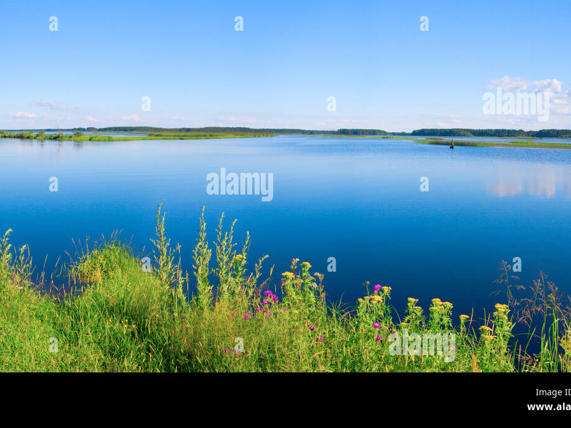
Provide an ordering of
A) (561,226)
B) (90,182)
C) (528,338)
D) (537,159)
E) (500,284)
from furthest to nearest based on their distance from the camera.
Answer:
(537,159) > (90,182) > (561,226) > (500,284) > (528,338)

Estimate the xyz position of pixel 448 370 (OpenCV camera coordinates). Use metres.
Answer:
(1.94, 1.88, 5.28)

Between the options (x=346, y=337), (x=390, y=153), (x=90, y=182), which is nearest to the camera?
(x=346, y=337)

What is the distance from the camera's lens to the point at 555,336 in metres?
6.67

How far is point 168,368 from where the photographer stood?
18.0 feet

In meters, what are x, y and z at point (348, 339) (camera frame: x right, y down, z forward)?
(0.89, 1.82, 6.19)

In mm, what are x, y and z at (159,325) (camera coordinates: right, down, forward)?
(-1934, 1716, 6258)

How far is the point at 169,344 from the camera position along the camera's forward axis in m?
5.79

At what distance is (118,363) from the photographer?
5.47 m

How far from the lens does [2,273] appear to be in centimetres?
785

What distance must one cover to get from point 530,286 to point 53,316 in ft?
39.8

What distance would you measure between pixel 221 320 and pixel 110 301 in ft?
9.50

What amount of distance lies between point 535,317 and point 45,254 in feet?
47.0

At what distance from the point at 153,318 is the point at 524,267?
41.2ft

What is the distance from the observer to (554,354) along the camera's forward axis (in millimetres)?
7212

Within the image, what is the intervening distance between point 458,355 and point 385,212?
1716 centimetres

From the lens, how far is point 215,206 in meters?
23.0

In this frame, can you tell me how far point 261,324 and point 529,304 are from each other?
819 centimetres

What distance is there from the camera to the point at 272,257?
46.7 ft

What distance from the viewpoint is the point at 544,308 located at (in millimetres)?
10567
